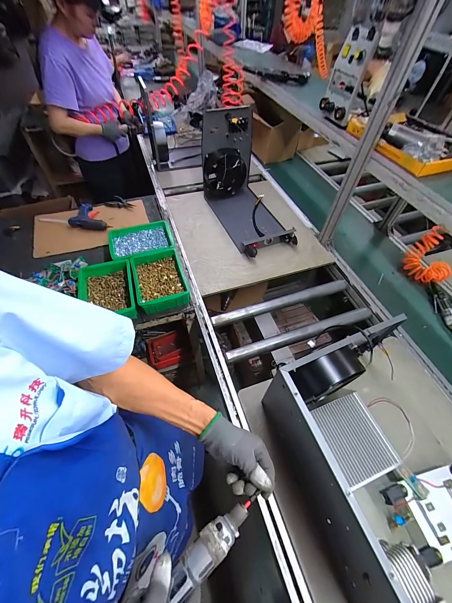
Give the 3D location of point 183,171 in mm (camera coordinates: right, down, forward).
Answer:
(-250, -764, 1472)

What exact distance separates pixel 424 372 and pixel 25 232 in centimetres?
163.2

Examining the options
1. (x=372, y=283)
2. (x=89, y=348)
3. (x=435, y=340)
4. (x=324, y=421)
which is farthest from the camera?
(x=372, y=283)

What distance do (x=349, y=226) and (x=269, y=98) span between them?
763 mm

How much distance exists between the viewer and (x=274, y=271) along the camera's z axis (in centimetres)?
103.7

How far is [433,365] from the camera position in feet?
2.685

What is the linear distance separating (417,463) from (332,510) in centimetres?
30.3

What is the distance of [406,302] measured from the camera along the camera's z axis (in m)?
0.958

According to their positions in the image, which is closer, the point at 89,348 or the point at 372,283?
the point at 89,348

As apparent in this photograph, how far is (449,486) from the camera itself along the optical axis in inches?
22.70

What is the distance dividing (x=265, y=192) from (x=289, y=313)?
66.6 centimetres

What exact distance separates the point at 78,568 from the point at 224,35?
2.018 metres

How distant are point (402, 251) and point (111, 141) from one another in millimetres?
1568

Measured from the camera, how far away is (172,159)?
1488 millimetres

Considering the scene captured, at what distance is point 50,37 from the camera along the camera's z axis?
1.007m

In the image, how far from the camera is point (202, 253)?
109.3cm

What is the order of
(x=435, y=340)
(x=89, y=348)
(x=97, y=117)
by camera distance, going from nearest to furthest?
(x=89, y=348), (x=435, y=340), (x=97, y=117)

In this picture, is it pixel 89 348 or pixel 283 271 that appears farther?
pixel 283 271

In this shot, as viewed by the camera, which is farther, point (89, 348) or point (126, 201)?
point (126, 201)

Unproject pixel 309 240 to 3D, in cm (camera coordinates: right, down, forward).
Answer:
(38.3, -28.2, 115.6)

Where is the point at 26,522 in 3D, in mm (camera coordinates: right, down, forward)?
(-147, 163, 185)

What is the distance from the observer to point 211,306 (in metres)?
1.208

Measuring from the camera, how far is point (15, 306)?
0.217m
